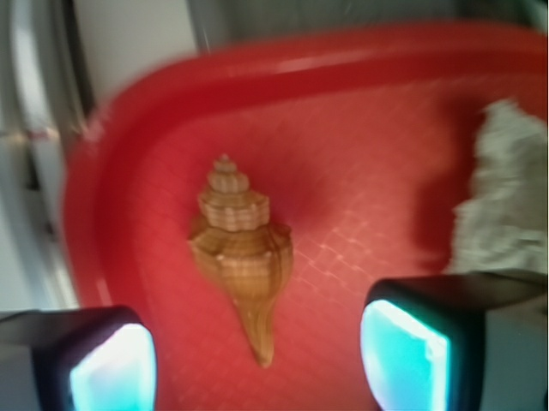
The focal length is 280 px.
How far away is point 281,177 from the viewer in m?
0.105

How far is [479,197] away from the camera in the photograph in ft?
0.327

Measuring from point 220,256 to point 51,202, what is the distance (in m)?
0.068

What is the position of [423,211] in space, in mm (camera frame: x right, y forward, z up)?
(65, 110, -1)

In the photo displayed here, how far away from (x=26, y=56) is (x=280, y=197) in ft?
0.338

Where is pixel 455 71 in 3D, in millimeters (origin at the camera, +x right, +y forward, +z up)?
(74, 100, 52)

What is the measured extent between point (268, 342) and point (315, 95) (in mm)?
95

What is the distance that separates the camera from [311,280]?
11.2 cm

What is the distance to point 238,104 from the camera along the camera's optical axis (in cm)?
9.8

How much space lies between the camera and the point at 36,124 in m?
0.093

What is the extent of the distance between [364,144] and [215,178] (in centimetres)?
5.7

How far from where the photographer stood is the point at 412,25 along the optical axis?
9.8cm

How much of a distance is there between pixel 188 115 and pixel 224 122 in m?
0.013

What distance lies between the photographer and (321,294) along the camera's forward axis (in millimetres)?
114

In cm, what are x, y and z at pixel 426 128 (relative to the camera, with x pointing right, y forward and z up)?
(6.3, 10.5, 3.1)

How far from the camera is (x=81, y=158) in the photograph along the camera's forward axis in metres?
0.089

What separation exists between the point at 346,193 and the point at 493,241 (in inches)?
2.24

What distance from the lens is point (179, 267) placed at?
0.353ft
